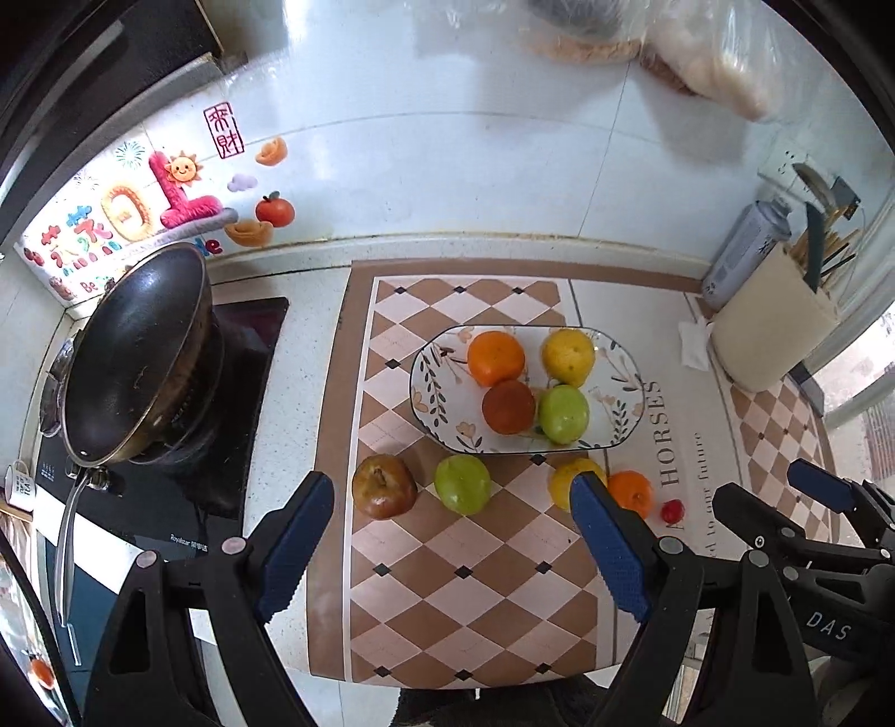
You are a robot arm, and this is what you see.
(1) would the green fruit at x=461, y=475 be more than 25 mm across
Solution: yes
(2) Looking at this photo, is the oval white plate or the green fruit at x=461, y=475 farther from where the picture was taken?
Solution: oval white plate
